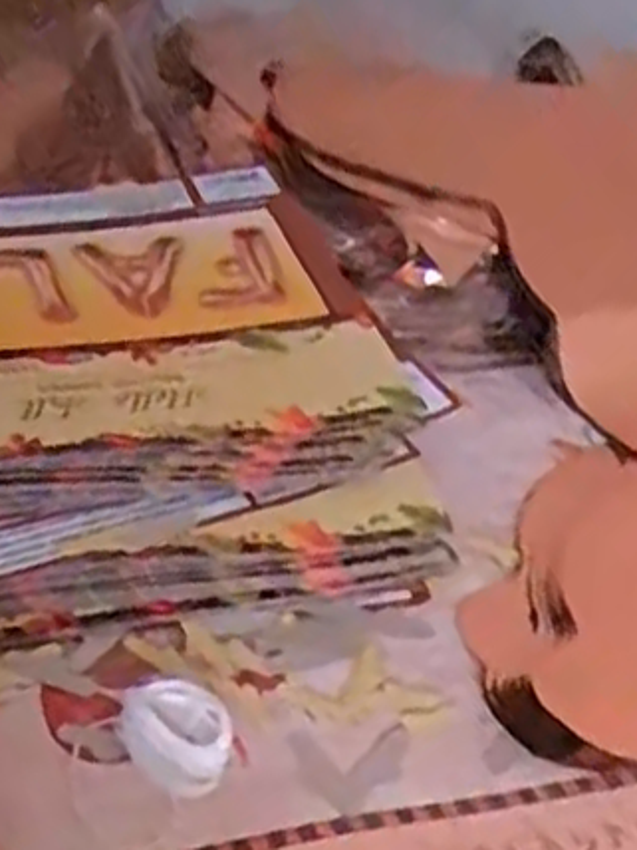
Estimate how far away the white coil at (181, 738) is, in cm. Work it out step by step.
Opposite edges: (174, 678), (174, 797)
True size: about 3.3 cm
Apparent size = 797 - 678 = 119 px
Focal length: about 1200 px
Depth = focal length * true size / apparent size = 1200 * 3.3 / 119 = 33.3 cm
